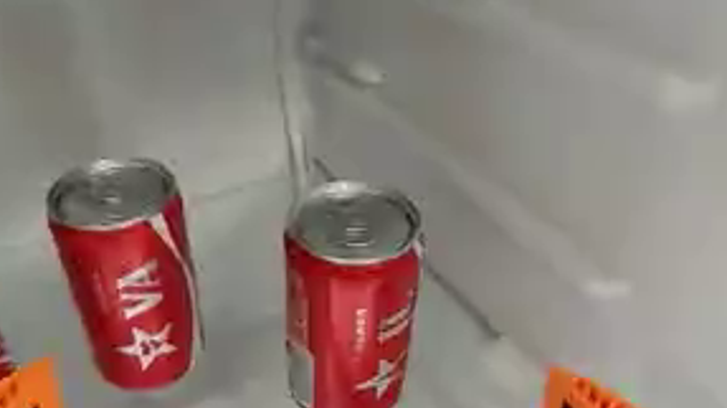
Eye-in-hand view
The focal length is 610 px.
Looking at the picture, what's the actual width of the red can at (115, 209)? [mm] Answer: 52mm
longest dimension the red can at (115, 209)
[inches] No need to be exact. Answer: 4in
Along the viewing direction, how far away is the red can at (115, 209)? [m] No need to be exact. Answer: 0.25m
